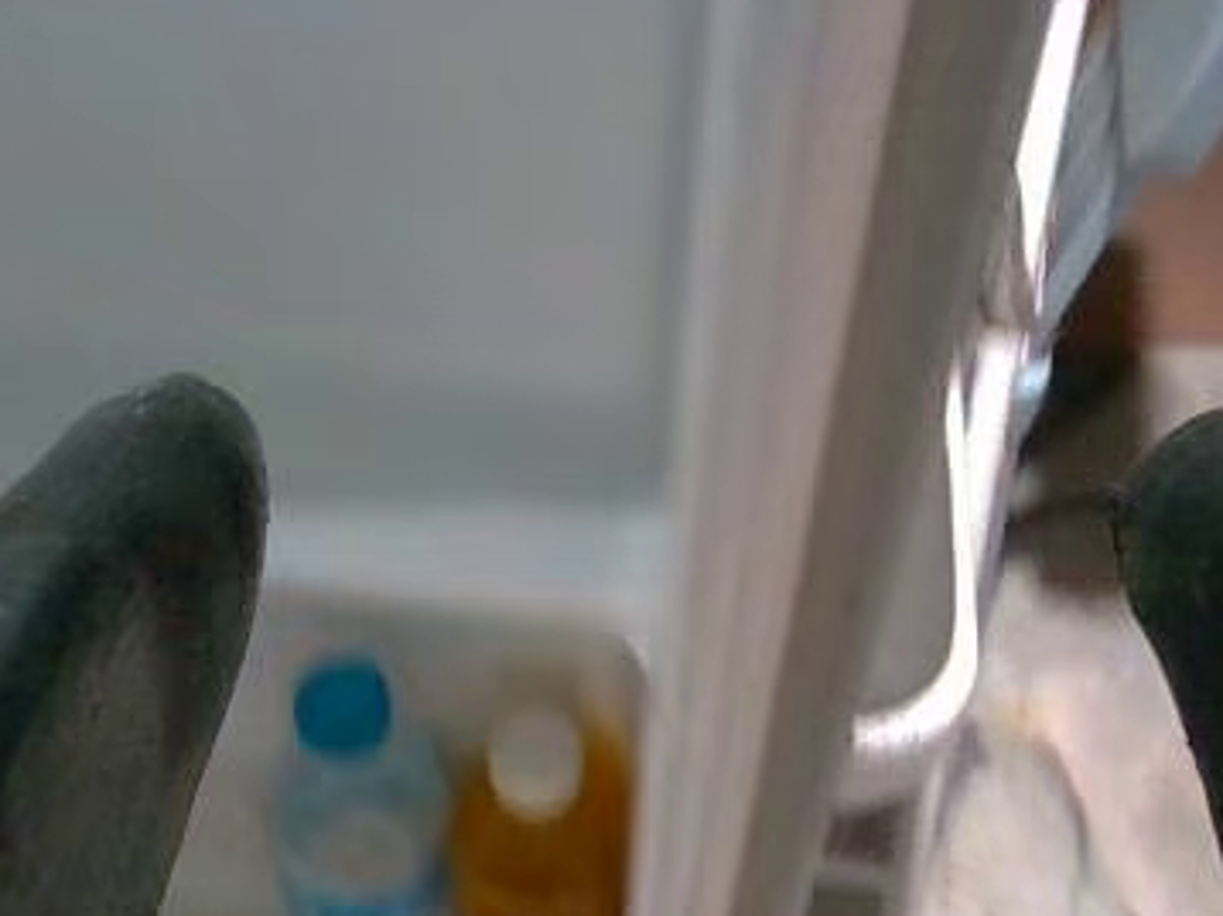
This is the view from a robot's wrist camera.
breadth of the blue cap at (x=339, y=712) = 3.0 centimetres
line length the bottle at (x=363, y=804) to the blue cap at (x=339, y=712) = 3.8 centimetres
